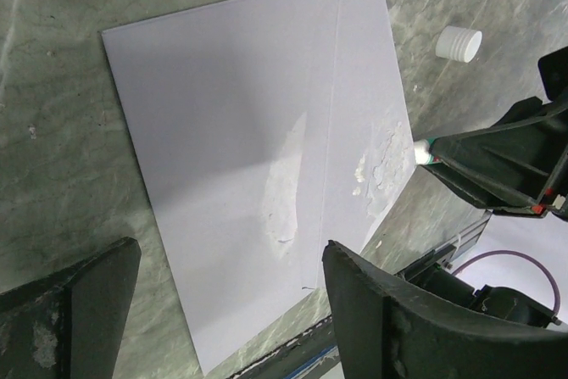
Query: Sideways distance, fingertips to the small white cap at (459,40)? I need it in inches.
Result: right by 5.7 inches
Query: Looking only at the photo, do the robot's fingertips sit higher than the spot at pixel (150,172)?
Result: no
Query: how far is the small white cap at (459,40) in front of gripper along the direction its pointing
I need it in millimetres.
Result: 152 millimetres
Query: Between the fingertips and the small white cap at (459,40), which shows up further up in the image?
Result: the small white cap at (459,40)
